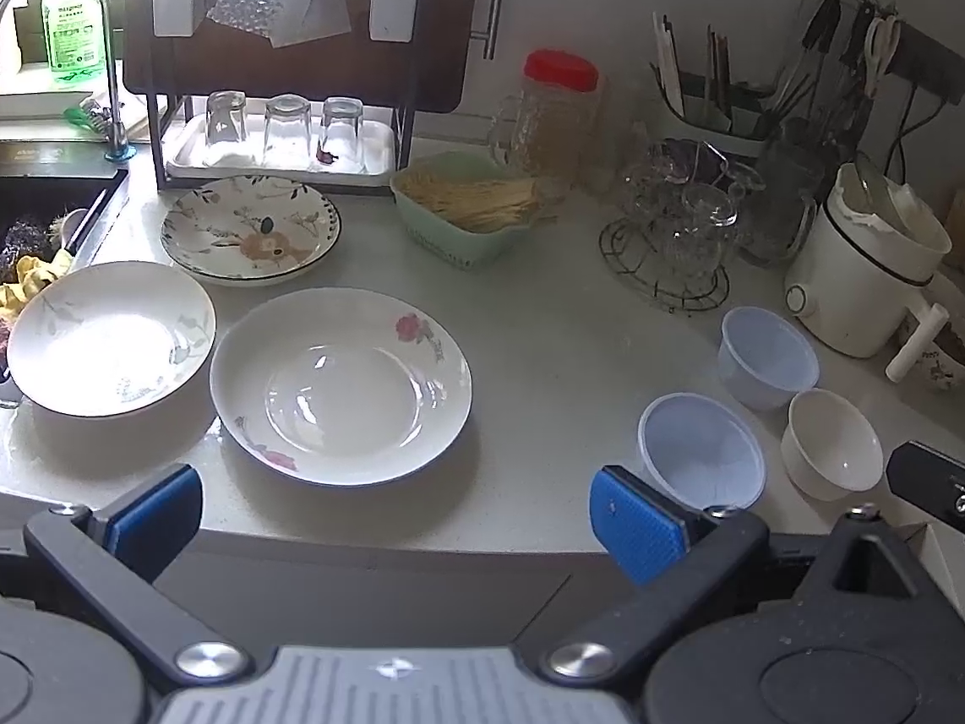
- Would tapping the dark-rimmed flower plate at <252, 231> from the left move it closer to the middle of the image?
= yes
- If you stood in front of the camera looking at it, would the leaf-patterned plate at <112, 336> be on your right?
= yes
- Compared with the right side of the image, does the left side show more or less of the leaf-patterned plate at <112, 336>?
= more
